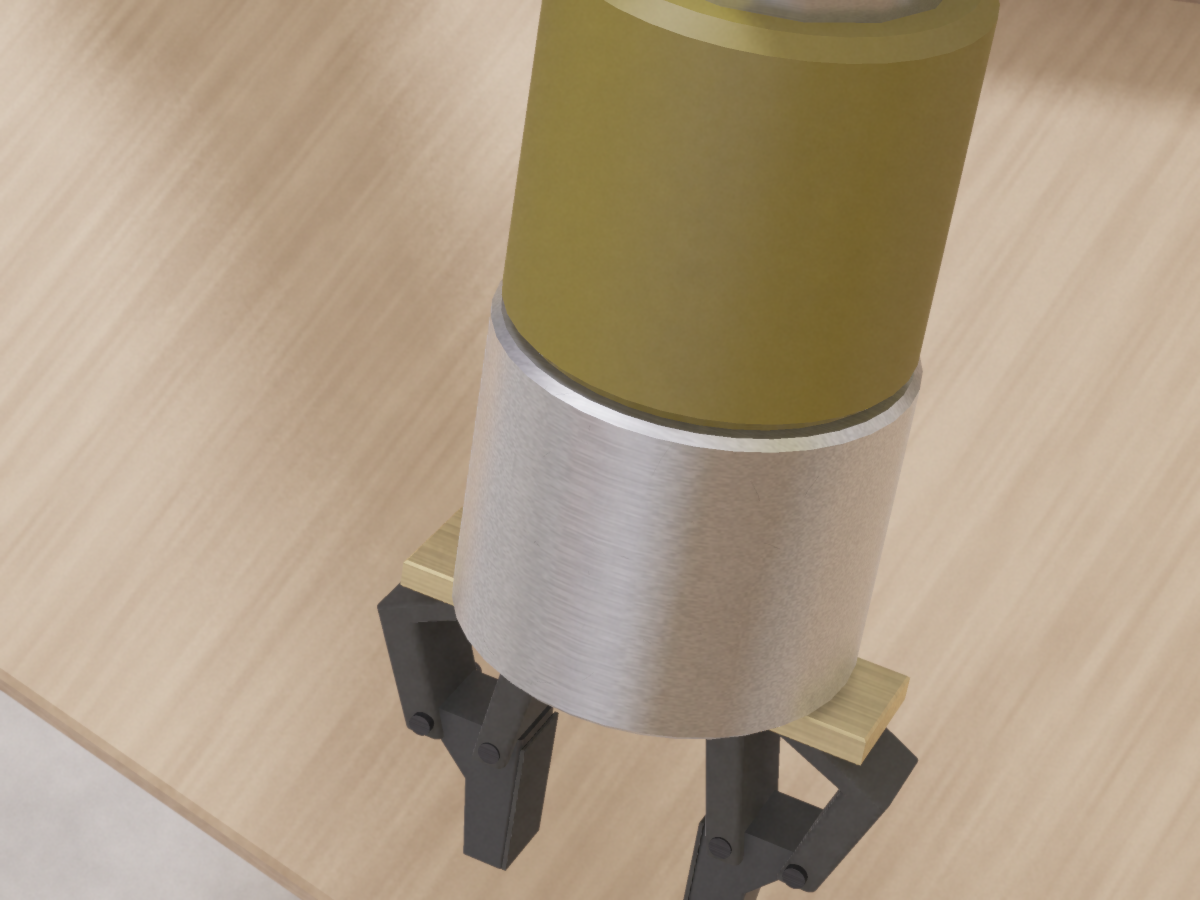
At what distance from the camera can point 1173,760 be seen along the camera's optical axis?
0.696m

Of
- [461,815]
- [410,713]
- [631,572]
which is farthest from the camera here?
[461,815]

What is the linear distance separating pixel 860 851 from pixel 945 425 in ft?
0.367

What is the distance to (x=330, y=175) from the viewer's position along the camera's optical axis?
746mm

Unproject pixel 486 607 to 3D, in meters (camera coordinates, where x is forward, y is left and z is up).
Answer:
(0.503, 0.020, -0.028)

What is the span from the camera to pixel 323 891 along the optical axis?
2.248ft

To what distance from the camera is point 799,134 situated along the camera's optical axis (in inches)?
17.19

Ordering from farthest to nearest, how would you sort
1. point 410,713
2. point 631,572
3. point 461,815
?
point 461,815 > point 410,713 > point 631,572

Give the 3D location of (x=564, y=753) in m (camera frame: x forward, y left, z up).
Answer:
(0.696, 0.009, -0.074)

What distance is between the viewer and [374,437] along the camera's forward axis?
72.3 cm

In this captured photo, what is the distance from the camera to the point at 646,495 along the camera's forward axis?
18.53 inches

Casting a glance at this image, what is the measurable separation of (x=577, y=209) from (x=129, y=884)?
3.835ft

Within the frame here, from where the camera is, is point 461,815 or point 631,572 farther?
point 461,815

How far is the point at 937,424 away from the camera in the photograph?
28.51 inches

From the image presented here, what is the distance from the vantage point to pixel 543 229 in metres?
0.466

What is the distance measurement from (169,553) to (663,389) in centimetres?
28.0

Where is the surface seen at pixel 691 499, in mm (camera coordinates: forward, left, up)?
(470, -15, -8)

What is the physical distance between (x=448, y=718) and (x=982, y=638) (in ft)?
0.653

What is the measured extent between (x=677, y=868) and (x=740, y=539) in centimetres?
22.9

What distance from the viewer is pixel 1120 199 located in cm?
74.5

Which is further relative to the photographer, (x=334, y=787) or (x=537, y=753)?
(x=334, y=787)

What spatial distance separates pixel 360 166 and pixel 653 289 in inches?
12.04
